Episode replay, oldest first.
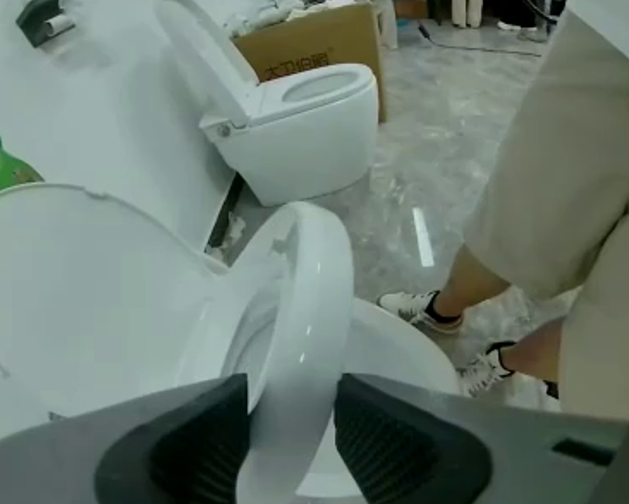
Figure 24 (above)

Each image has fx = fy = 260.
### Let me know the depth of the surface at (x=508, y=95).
Approx. 1.308 meters.

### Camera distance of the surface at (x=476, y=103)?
Approx. 1.321 meters.

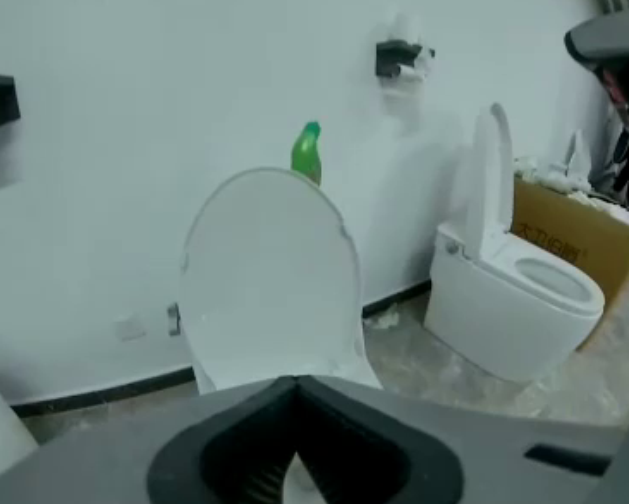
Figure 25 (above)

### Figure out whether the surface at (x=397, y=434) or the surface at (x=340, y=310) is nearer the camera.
The surface at (x=397, y=434).

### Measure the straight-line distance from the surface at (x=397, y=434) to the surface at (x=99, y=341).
Approx. 0.970 meters.

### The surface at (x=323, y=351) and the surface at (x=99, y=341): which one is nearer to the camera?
The surface at (x=323, y=351).

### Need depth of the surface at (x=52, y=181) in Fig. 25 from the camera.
Approx. 0.434 meters.

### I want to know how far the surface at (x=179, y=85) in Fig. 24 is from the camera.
Approx. 0.888 meters.

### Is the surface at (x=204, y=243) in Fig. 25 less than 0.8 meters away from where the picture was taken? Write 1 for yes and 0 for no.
1

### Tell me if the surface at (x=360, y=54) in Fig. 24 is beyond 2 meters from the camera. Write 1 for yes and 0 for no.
0

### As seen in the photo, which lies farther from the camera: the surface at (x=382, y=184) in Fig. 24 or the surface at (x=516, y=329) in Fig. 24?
The surface at (x=382, y=184) in Fig. 24.

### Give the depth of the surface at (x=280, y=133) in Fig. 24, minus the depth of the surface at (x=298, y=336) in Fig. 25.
0.380 meters.

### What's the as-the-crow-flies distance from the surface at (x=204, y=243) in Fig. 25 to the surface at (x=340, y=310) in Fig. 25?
Approx. 0.303 meters.

